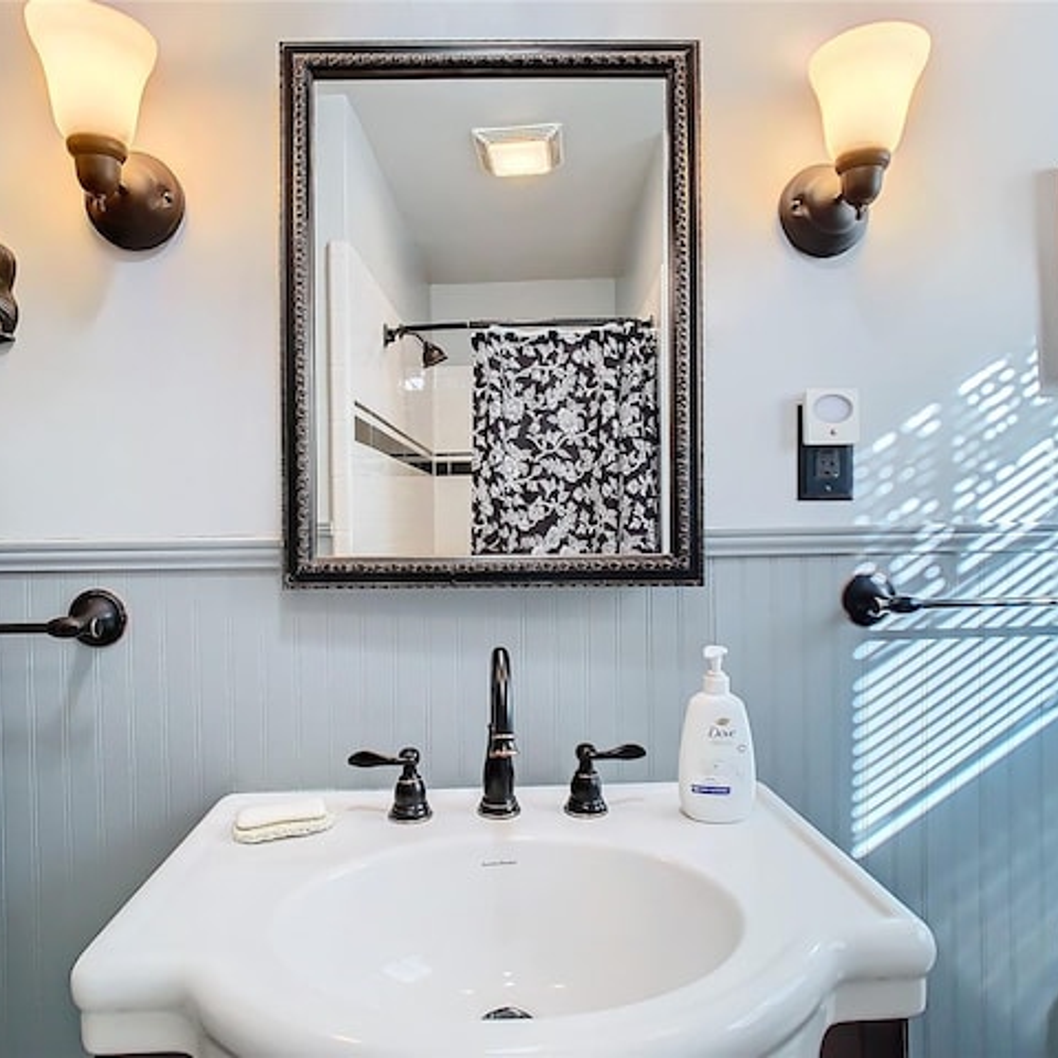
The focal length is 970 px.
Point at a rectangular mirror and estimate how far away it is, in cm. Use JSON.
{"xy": [490, 311], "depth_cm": 121.5}
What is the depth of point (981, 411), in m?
1.28
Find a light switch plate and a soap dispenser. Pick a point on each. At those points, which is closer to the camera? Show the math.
Light switch plate: at (823, 468), depth ≈ 126.4 cm
Soap dispenser: at (717, 750), depth ≈ 113.3 cm
Depths: 113.3 < 126.4
Closer: soap dispenser
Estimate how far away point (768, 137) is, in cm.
125.7
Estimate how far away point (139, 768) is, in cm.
125.8
